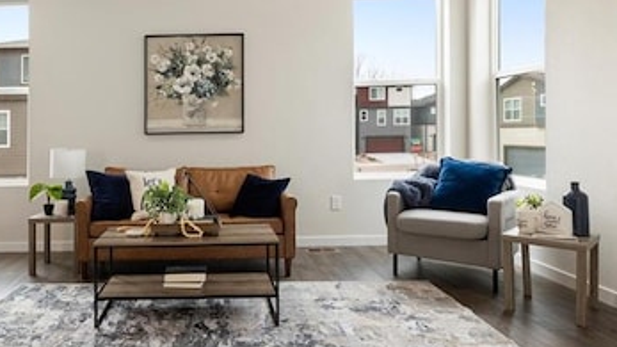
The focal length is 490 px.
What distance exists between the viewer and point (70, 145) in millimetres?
4290

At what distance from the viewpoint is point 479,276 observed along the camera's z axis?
161 inches

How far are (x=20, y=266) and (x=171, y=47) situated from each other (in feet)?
7.69

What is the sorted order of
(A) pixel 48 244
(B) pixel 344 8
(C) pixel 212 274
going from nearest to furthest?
(C) pixel 212 274 → (A) pixel 48 244 → (B) pixel 344 8

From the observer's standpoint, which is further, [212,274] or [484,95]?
[484,95]

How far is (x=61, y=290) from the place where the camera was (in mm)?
3211

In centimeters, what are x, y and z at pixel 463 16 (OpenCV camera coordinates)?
(140, -149, 494)

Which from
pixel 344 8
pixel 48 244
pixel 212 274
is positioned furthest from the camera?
pixel 344 8

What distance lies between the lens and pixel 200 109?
4496mm

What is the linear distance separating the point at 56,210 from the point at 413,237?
2777 mm

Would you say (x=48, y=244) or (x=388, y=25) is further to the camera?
(x=388, y=25)

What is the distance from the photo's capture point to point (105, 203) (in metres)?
3.69

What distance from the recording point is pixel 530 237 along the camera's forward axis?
10.8 feet

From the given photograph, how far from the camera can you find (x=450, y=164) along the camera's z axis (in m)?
4.19

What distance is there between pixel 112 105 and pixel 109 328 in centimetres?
239

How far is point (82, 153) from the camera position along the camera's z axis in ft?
12.8

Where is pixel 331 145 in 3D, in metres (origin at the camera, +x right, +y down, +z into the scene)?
(0.18, -0.28, 4.80)

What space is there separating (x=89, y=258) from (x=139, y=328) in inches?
46.8

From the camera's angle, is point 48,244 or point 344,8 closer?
point 48,244

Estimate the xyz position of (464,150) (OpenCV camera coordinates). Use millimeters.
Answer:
(1408, -240, 5049)

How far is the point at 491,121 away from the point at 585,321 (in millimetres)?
2116

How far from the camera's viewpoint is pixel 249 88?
460 centimetres

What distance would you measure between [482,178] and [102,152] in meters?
3.20
